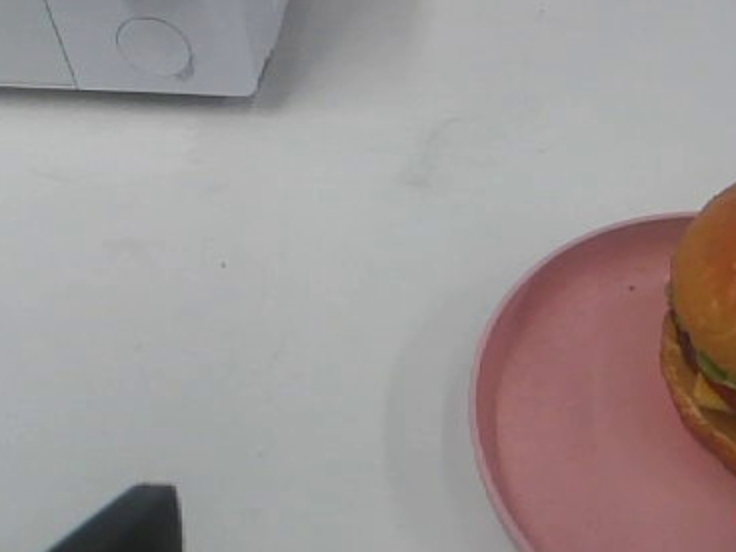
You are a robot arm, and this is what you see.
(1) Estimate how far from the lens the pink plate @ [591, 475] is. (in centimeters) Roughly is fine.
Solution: Roughly 38cm from the viewpoint.
